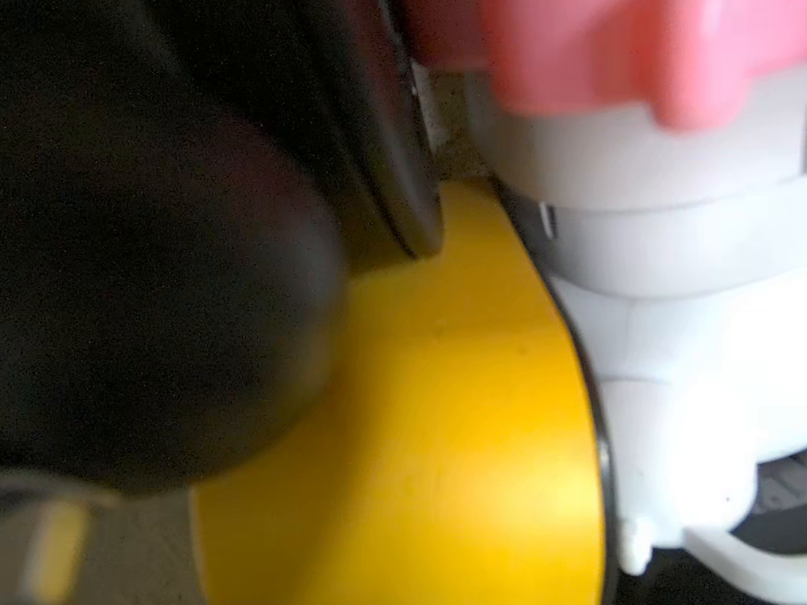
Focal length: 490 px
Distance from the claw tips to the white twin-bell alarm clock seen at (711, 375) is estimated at 6 centimetres.
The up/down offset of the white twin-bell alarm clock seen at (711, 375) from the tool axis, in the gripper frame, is 4 centimetres up.
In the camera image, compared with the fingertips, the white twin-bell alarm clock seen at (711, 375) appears higher.
